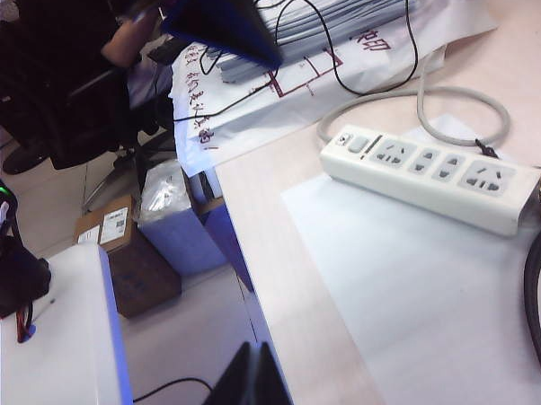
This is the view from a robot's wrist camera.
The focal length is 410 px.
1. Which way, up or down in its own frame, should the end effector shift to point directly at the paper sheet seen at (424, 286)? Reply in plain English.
For pointing at the paper sheet seen at (424, 286), the required vertical shift in the end effector's frame is down.
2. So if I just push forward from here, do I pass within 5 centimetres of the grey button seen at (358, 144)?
Nope.
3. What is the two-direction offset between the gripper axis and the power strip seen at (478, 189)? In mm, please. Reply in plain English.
To center the power strip seen at (478, 189) on the tool axis, the gripper moves 154 millimetres to the right and 92 millimetres down.
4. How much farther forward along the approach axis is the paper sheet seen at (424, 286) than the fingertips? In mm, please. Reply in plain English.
The approach-axis offset between the TCP and the paper sheet seen at (424, 286) is 175 millimetres.
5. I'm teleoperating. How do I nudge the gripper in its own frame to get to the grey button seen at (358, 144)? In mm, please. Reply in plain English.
Using the gripper's own axes, the move from the fingertips to the grey button seen at (358, 144) is 69 millimetres to the right, 98 millimetres down and 318 millimetres forward.
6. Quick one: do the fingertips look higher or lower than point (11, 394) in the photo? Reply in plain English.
The fingertips are higher in the photo.
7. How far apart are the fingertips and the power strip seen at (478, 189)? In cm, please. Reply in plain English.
The Euclidean distance from the gripper fingertips to the power strip seen at (478, 189) is 28.5 centimetres.
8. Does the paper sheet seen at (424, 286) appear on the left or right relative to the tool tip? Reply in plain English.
To bring the tool in line with the paper sheet seen at (424, 286), nudge it right.
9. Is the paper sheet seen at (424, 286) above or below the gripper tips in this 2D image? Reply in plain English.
In the 2D image, the paper sheet seen at (424, 286) is above the gripper tips.
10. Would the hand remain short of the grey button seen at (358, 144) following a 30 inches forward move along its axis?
Nope.
